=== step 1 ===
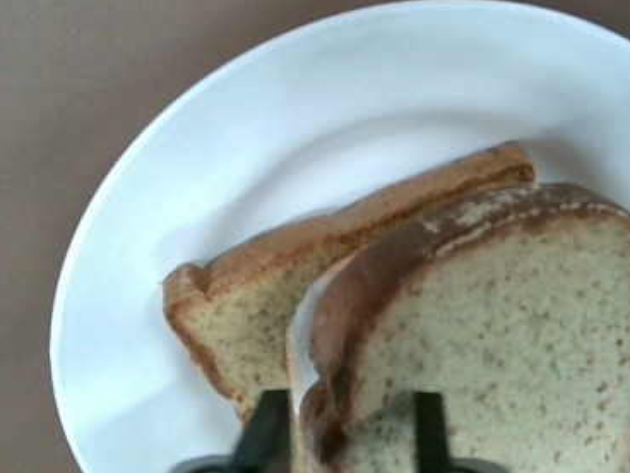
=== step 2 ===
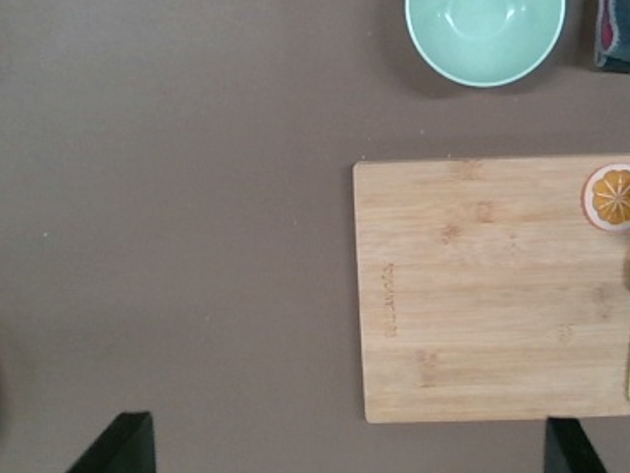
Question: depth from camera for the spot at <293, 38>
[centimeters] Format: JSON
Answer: {"value_cm": 55.4}

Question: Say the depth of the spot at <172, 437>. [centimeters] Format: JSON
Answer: {"value_cm": 66.0}

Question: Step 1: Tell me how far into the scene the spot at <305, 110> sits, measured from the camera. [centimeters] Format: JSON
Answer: {"value_cm": 18.2}

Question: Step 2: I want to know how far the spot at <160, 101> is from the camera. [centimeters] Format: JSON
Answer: {"value_cm": 58.4}

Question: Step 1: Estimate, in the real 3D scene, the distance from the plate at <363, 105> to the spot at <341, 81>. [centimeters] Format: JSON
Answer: {"value_cm": 1.1}

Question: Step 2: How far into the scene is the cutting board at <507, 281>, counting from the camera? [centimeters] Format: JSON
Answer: {"value_cm": 56.5}

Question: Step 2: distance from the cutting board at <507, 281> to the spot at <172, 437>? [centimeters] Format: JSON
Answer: {"value_cm": 34.8}

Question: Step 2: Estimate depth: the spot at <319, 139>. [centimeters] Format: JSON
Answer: {"value_cm": 57.2}

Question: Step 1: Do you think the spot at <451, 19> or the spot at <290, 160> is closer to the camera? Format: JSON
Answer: {"value": "spot at <451, 19>"}

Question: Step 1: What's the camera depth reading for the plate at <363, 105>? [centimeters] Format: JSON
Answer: {"value_cm": 18.4}

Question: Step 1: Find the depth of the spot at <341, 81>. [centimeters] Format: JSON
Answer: {"value_cm": 17.7}

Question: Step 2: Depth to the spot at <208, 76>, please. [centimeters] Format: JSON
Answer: {"value_cm": 57.2}

